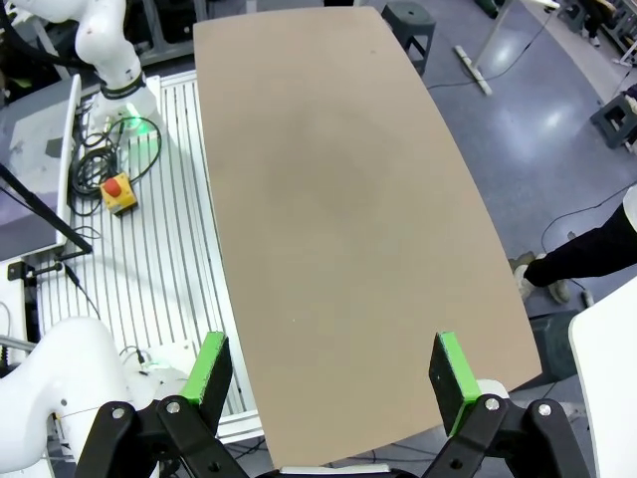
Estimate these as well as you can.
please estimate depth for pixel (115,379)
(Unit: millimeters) 360 mm
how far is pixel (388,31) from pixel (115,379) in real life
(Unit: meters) 1.137 m
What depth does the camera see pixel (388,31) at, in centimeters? 98.1 cm
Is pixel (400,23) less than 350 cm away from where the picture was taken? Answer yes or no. yes
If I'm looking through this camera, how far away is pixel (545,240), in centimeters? 182.1 cm
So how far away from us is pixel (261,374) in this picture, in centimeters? 61.3 cm
